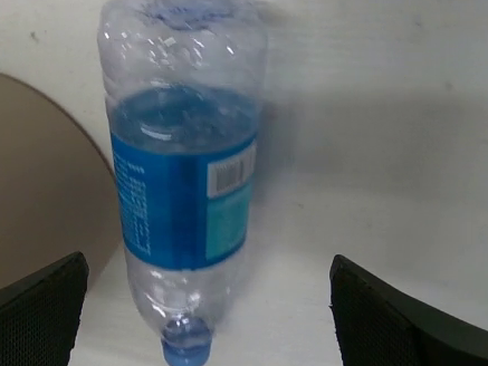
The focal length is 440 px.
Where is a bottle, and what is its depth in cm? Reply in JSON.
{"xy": [182, 51], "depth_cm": 16.1}
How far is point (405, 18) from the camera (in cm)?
16.7
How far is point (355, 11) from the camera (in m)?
0.171
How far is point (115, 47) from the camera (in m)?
0.168
